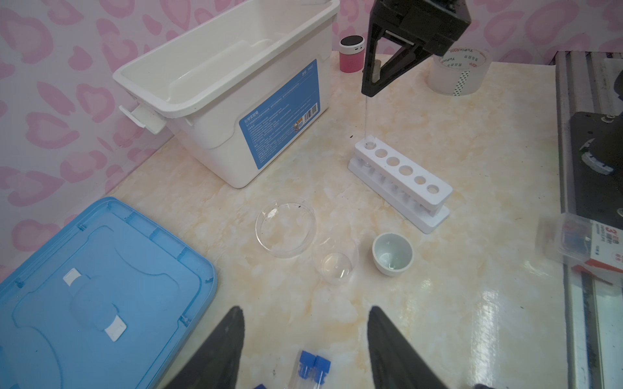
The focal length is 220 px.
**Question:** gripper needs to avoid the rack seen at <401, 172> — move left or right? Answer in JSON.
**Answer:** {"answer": "left"}

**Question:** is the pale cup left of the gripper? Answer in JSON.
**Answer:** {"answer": false}

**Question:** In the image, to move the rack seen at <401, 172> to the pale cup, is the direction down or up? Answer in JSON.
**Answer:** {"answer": "down"}

